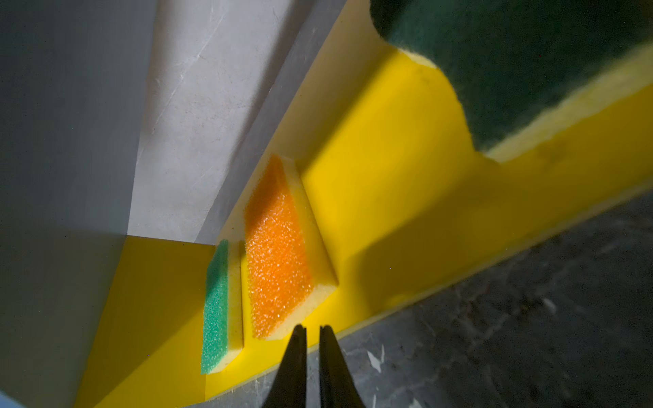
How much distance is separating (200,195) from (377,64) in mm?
512

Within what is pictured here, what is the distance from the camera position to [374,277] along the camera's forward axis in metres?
0.110

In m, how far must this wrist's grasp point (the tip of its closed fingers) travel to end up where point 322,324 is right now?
0.042

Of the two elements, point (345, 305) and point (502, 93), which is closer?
point (502, 93)

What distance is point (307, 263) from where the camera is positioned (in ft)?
0.421

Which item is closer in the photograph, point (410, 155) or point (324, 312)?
point (410, 155)

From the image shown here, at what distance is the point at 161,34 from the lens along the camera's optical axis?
29.7cm

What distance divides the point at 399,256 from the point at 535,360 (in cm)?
4.9

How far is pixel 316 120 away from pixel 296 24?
21.0 cm

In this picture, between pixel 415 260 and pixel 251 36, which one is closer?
pixel 415 260

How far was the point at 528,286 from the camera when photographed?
7.4 cm

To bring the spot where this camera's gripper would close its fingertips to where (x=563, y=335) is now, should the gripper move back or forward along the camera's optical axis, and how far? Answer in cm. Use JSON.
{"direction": "back", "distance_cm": 2.8}

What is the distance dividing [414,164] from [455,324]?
0.207 ft

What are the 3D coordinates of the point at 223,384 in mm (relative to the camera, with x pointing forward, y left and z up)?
(237, 91, -174)

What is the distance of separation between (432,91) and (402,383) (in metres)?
0.122

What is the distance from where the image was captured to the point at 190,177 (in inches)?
19.55

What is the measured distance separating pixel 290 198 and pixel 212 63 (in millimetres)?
286

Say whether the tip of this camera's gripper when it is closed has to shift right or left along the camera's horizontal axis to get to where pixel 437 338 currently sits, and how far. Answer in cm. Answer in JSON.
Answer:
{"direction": "right", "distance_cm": 5.2}

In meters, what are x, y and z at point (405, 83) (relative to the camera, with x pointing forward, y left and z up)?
(0.116, -0.047, 0.057)

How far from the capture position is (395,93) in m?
0.120

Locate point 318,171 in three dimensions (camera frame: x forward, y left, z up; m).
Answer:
(0.165, -0.005, 0.022)

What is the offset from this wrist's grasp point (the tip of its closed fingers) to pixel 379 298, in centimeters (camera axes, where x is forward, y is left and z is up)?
(1.1, -3.2, 1.0)

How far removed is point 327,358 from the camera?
73 mm

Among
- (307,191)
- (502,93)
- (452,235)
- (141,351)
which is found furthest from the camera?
(141,351)

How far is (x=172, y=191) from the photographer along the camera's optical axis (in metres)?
0.520

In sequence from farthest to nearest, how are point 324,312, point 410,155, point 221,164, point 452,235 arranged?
1. point 221,164
2. point 324,312
3. point 410,155
4. point 452,235

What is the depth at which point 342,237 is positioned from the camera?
0.132m
